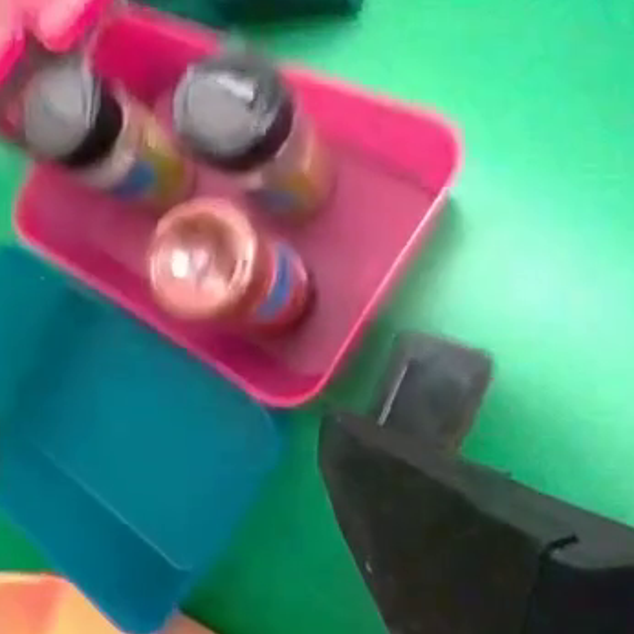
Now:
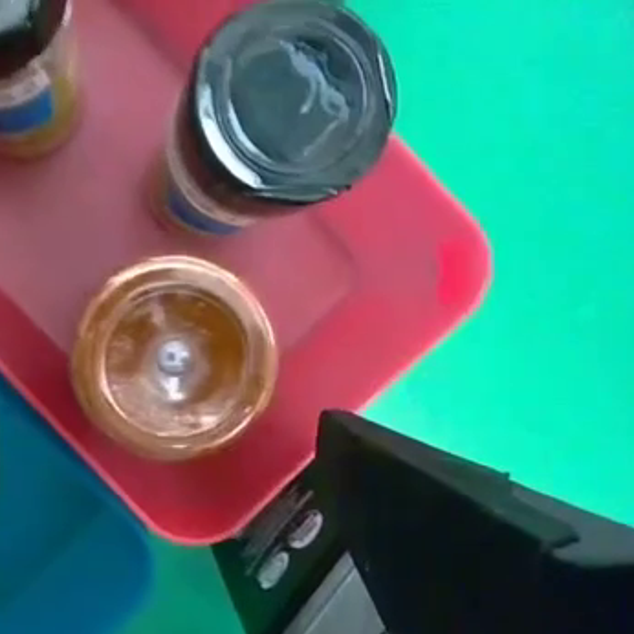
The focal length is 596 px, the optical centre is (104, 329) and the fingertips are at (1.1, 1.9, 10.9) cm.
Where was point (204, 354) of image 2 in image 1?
[205, 249]
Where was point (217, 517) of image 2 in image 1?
[307, 378]
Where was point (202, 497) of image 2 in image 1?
[298, 368]
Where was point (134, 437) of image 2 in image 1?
[186, 313]
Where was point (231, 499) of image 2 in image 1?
[318, 362]
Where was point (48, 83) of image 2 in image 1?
[133, 154]
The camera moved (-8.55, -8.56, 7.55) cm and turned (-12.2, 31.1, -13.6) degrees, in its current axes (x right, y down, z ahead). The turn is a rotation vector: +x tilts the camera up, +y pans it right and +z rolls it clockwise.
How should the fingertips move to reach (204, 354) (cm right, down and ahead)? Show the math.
Same point in image 1: (205, 249)
Lens distortion: small
Without the rotation = (205, 249) rotated by (12.2, -31.1, 13.6) degrees = (-96, 92)
Disparity in x = -96 - 204 = -300 px
Pixels from centre = -96 - 104 = -200 px
Depth = (focal length * move right - pixels from centre * move ahead) / disparity = (596 * (-8.55) - (-200) * 7.55) / (-300) = (-5095.8 - (-1510)) / (-300) = -3585.8 / (-300) = 12.0 cm
Right of the camera = (x - centre x) * depth / focal length = (204 - 104) * 12.0 / 596 = 2.0 cm
Down from the camera = (y - centre y) * depth / focal length = (354 - 329) * 12.0 / 596 = 0.5 cm
From the fingertips = (right, down, depth) - fingertips = (2.0, 0.5, 12.0) - (1.1, 1.9, 10.9) = (0.9, -1.4, 1.1) cm
Between the fingers? maybe
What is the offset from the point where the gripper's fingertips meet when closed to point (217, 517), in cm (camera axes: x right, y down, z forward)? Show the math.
Same point in image 1: (307, 378)
Lens distortion: small
Without the rotation = (307, 378) rotated by (12.2, -31.1, 13.6) degrees = (-25, 256)
Disparity in y = 256 - 517 = -261 px
Pixels from centre = 256 - 329 = -73 px
Depth = (focal length * move down - pixels from centre * move ahead) / disparity = (596 * (-8.56) - (-73) * 7.55) / (-261) = (-5101.76 - (-551.15)) / (-261) = -4550.61 / (-261) = 17.4 cm
Right of the camera = (x - centre x) * depth / focal length = (217 - 104) * 17.4 / 596 = 3.3 cm
Down from the camera = (y - centre y) * depth / focal length = (517 - 329) * 17.4 / 596 = 5.5 cm
From the fingertips = (right, down, depth) - fingertips = (3.3, 5.5, 17.4) - (1.1, 1.9, 10.9) = (2.2, 3.6, 6.5) cm
Between the fingers? no
